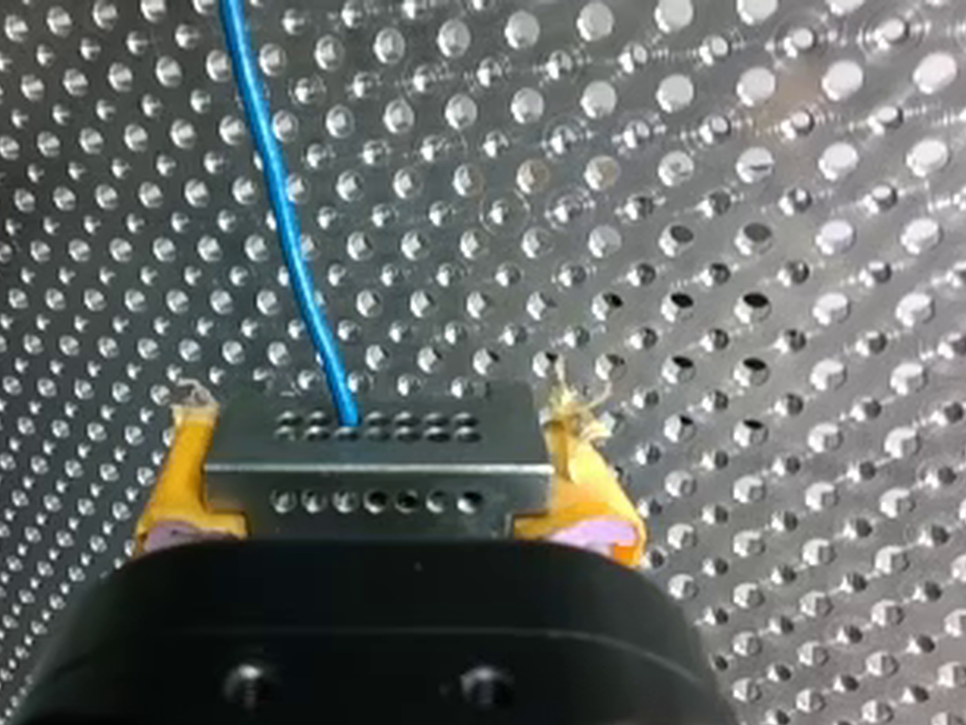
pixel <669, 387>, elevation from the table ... 0.0 cm
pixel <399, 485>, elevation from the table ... 17.8 cm
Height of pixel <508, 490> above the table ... 17.4 cm
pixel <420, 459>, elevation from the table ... 17.5 cm
